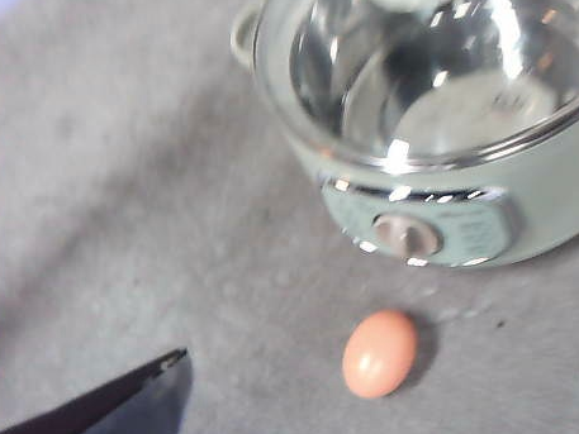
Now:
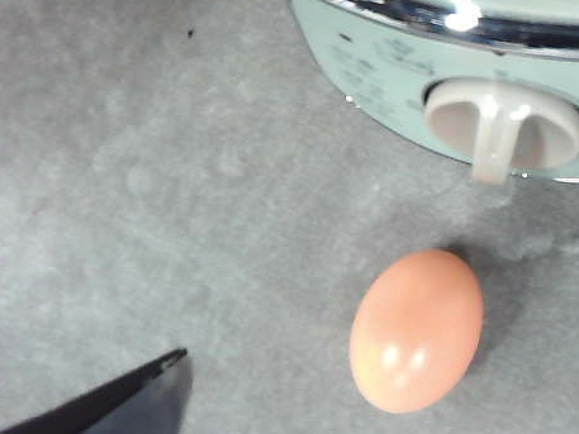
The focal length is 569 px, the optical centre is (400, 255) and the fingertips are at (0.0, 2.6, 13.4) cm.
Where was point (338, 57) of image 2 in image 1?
[340, 210]
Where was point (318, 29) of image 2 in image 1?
[331, 200]
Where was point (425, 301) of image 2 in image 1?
[383, 332]
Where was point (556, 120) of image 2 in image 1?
[420, 228]
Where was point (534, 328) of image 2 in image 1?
[448, 357]
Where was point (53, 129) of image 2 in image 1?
[182, 264]
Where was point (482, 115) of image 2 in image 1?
[394, 227]
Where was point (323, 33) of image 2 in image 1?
[336, 200]
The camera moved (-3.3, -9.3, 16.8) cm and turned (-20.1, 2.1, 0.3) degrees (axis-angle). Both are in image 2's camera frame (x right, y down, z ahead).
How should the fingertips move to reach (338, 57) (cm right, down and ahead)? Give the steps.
Same point in image 1: (340, 210)
Lens distortion: small
Without the rotation = (340, 210) rotated by (20.1, -2.1, -0.3) degrees = (311, -6)
Shift in y = -6 - 57 = -63 px
Pixels from centre = -6 - 255 = -261 px
Depth = (focal length * move down - pixels from centre * move ahead) / shift = (569 * (-9.3) - (-261) * 16.8) / (-63) = (-5291.7 - (-4384.8)) / (-63) = -906.9 / (-63) = 14.4 cm
Right of the camera = (x - centre x) * depth / focal length = (338 - 400) * 14.4 / 569 = -1.6 cm
Down from the camera = (y - centre y) * depth / focal length = (57 - 255) * 14.4 / 569 = -5.0 cm
From the fingertips = (right, down, depth) - fingertips = (-1.6, -5.0, 14.4) - (0.0, 2.6, 13.4) = (-1.6, -7.6, 1.0) cm
Would the fingertips close on that exact spot? no
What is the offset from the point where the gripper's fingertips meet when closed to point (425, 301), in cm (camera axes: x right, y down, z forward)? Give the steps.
Same point in image 1: (383, 332)
Lens distortion: small
Without the rotation = (383, 332) rotated by (20.1, -2.1, -0.3) degrees = (361, 130)
Shift in y = 130 - 301 = -171 px
Pixels from centre = 130 - 255 = -125 px
Depth = (focal length * move down - pixels from centre * move ahead) / shift = (569 * (-9.3) - (-125) * 16.8) / (-171) = (-5291.7 - (-2100)) / (-171) = -3191.7 / (-171) = 18.7 cm
Right of the camera = (x - centre x) * depth / focal length = (425 - 400) * 18.7 / 569 = 0.8 cm
Down from the camera = (y - centre y) * depth / focal length = (301 - 255) * 18.7 / 569 = 1.5 cm
From the fingertips = (right, down, depth) - fingertips = (0.8, 1.5, 18.7) - (0.0, 2.6, 13.4) = (0.8, -1.1, 5.3) cm
Would the fingertips close on that exact spot? no
